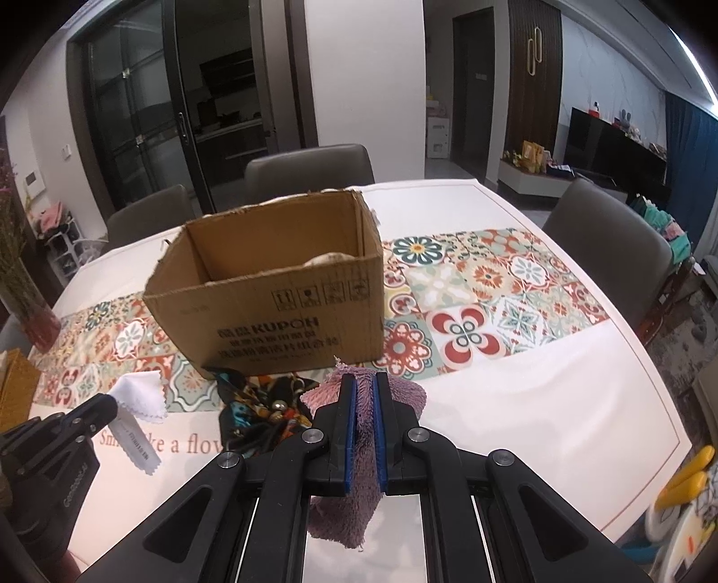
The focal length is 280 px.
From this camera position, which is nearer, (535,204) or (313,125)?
(313,125)

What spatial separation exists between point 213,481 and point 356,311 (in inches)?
8.32

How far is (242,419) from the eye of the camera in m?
0.238

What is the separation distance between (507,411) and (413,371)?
0.404ft

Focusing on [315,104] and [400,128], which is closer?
[315,104]

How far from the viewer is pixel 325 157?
70.7 cm

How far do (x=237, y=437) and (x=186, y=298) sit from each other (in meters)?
0.137

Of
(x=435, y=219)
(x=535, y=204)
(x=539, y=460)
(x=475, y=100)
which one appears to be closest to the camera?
(x=539, y=460)

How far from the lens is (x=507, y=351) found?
1.063 ft

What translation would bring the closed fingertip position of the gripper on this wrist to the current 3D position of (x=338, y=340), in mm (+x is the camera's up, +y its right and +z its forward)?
(4, -27, 156)

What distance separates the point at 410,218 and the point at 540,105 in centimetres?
264.5

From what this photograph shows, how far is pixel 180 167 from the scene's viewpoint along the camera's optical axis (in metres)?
1.290

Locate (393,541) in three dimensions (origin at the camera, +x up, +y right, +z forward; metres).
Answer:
(-0.213, 0.028, 0.186)

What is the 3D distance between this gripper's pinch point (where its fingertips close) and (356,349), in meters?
0.175

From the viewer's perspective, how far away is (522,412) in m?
0.265

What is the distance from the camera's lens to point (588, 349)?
1.014 feet

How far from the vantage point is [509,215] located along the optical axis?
1.908 ft

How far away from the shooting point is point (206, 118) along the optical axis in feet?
8.670

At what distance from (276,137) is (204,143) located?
84.83 inches

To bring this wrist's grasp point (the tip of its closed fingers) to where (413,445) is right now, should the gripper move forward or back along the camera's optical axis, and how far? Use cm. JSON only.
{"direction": "back", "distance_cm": 5.9}

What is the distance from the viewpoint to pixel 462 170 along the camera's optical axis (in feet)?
9.810

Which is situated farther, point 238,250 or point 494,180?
point 494,180

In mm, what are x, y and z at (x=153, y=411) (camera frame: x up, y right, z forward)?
(-84, -172, 167)

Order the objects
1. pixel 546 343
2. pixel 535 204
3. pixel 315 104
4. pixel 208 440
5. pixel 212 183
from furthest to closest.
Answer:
pixel 212 183 > pixel 535 204 > pixel 315 104 > pixel 546 343 > pixel 208 440

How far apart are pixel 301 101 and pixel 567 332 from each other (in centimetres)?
148.1

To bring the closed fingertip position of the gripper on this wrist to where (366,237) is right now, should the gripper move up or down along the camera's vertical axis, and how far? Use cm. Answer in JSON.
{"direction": "up", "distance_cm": 11.7}

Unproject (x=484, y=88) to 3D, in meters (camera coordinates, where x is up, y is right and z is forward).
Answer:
(2.493, 1.368, 2.152)
